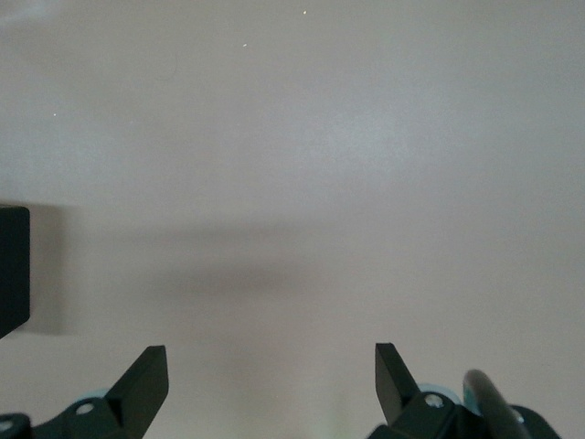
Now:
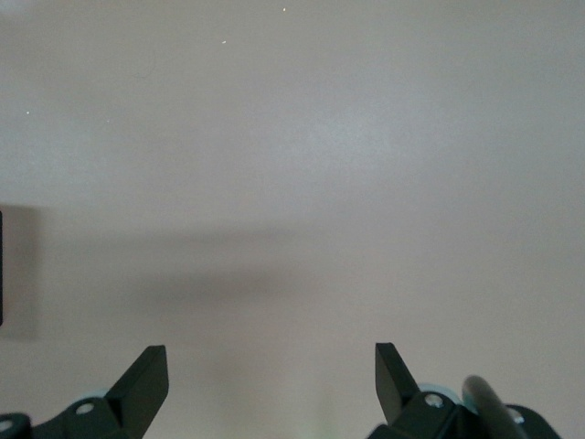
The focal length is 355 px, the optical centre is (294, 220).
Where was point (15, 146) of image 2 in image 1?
[42, 147]
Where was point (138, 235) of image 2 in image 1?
[159, 234]
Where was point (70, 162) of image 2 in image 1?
[95, 162]
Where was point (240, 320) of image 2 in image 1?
[258, 318]
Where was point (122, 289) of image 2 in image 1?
[143, 286]
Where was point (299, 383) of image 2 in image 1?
[314, 381]
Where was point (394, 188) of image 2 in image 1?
[411, 190]
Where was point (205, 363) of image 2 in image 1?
[223, 360]
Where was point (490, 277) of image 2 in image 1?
[507, 280]
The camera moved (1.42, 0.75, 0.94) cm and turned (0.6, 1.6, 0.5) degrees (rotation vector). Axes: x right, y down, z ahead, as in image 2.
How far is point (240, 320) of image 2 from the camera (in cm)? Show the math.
Same point in image 1: (258, 318)
Lens distortion: small
Corrected for the turn = (258, 318) rotated by (-0.6, -1.6, -0.5) degrees = (249, 323)
Parallax in x = 249 − 240 = 9 px, too small to triangulate
Estimated depth ≈ 64.4 cm
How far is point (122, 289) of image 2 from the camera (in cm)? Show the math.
Same point in image 1: (143, 286)
Lens distortion: small
Corrected for the turn = (143, 286) rotated by (-0.6, -1.6, -0.5) degrees = (131, 292)
Parallax in x = 131 − 122 = 9 px, too small to triangulate
Estimated depth ≈ 64.0 cm
